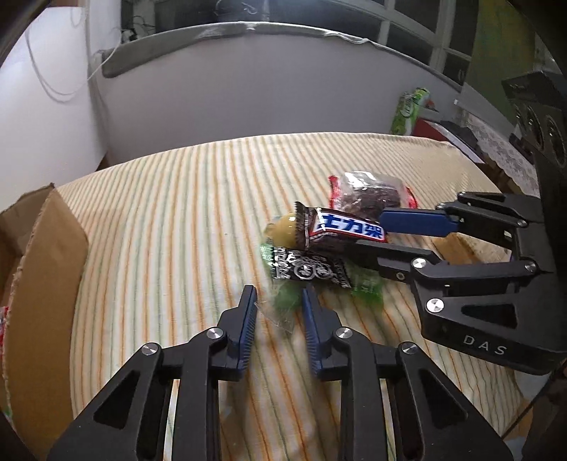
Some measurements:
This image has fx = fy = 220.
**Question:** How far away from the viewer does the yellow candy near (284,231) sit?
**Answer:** 14.0 cm

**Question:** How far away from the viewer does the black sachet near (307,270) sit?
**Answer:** 12.5 cm

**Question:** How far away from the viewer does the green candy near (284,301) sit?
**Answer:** 12.0 cm

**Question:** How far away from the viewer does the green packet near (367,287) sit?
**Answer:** 12.9 cm

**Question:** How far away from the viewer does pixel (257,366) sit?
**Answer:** 9.8 cm

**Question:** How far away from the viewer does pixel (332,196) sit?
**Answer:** 18.2 cm

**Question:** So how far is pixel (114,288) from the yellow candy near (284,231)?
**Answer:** 12.5 cm

